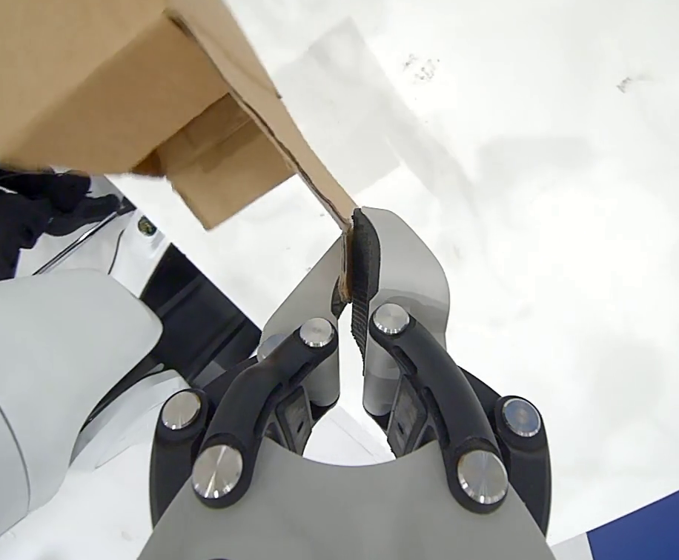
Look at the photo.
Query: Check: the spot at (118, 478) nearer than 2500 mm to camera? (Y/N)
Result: Y
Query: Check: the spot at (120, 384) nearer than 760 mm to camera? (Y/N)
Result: Y
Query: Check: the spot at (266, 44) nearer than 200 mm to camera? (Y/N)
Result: N
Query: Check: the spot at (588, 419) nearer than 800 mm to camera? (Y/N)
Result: Y
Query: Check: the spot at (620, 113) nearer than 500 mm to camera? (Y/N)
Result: Y
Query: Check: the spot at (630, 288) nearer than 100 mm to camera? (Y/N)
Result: N
